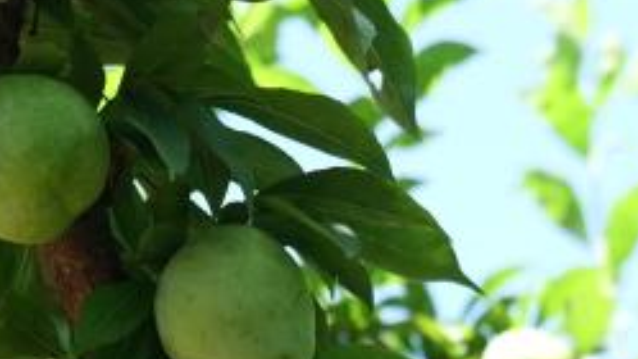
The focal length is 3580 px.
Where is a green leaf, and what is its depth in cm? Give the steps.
Position in the image: (375, 221)
Opposite edges: (293, 178), (470, 283)
Span in pixels = √((470 − 293)² + (283 − 178)²) = 206 px
Physical span ≈ 5.4 cm
Depth = focal length × physical span / span in pixels = 3580 × 5.4 / 206 = 93.8 cm
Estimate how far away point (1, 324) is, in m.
0.912
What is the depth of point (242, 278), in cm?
86.3
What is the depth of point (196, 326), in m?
0.858
